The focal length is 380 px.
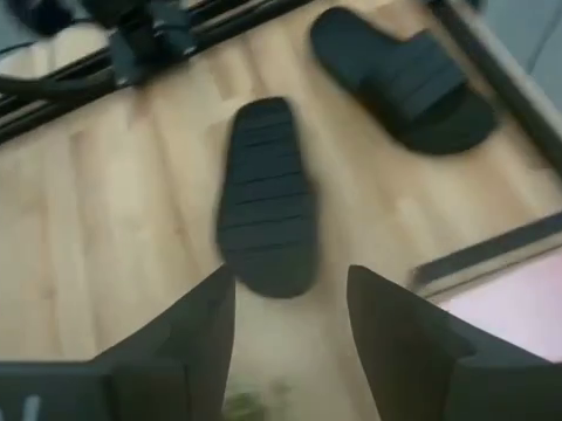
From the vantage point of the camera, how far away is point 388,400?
8.4 centimetres

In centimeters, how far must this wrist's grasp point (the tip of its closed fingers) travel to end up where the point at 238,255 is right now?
24.2

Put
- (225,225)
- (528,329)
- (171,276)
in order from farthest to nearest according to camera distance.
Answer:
(171,276) > (225,225) > (528,329)

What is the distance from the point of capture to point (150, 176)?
0.493 m

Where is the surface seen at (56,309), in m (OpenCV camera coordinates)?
(-0.274, 0.121, 0.448)

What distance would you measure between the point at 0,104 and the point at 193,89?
0.321 meters

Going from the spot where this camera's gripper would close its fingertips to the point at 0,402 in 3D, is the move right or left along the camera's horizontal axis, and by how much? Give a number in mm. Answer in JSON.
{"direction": "left", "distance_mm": 31}

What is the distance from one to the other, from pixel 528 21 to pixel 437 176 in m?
0.255

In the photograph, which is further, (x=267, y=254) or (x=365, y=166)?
(x=365, y=166)

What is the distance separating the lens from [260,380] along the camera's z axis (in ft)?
1.242

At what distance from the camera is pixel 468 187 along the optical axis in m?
0.411

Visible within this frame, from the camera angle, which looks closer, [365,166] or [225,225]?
[225,225]

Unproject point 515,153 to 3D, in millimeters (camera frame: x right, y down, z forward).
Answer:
(247, -60, 414)

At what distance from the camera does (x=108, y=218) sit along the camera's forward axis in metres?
0.482

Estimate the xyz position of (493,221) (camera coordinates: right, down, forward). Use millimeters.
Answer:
(213, 11, 393)

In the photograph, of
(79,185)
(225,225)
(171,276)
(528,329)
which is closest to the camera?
(528,329)

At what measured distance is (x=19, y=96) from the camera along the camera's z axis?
20.09 inches

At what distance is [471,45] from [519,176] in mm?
169

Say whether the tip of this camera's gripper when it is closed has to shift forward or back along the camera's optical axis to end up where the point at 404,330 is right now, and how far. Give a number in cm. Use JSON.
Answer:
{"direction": "back", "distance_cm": 3.4}

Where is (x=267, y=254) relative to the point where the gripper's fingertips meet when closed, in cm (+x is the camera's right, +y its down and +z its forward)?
(-1.7, 2.0, 23.0)

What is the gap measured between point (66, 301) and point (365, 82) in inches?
17.27

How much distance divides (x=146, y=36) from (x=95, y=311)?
0.368 metres

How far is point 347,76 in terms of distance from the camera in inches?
18.08

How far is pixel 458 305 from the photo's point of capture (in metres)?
0.304

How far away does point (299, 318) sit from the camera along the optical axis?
15.50 inches

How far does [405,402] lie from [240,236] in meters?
0.286

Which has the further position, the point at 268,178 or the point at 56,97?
the point at 56,97
